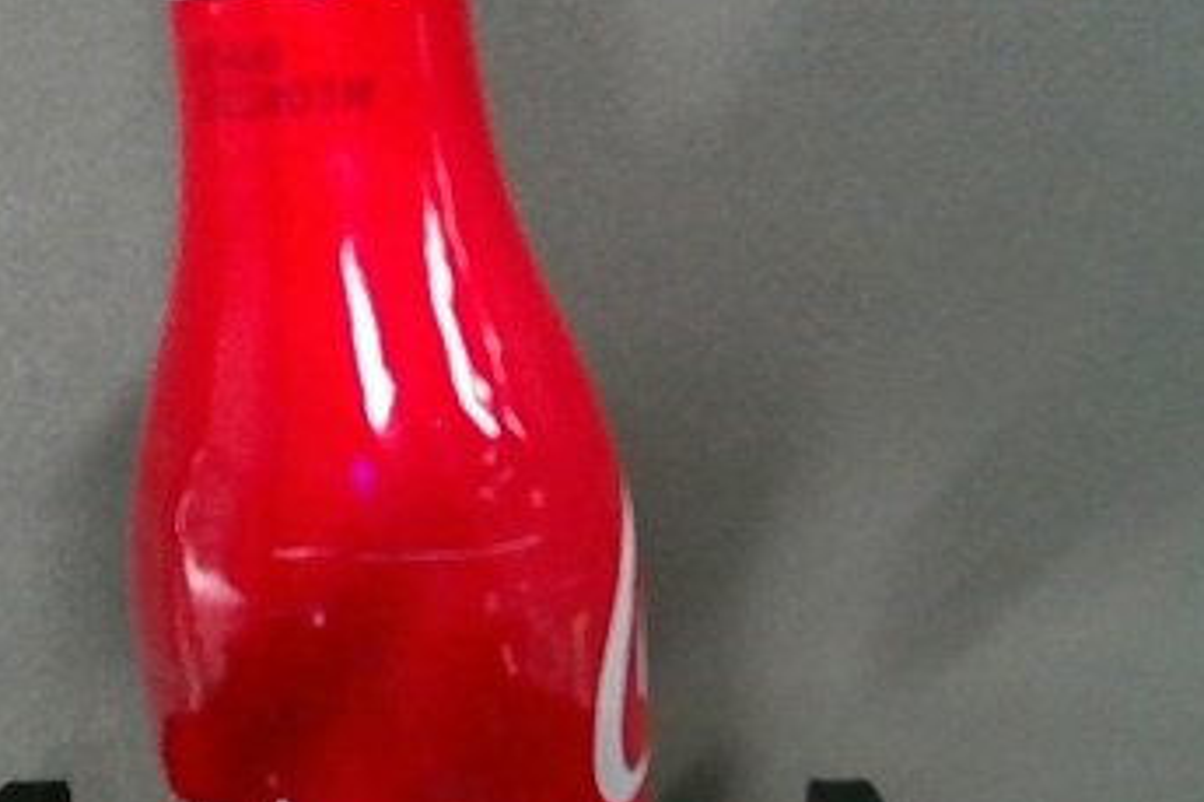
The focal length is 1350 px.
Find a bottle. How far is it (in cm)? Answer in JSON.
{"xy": [390, 604], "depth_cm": 11.3}
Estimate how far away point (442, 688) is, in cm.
11.5
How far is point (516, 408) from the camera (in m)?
0.116
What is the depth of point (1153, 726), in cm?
18.3
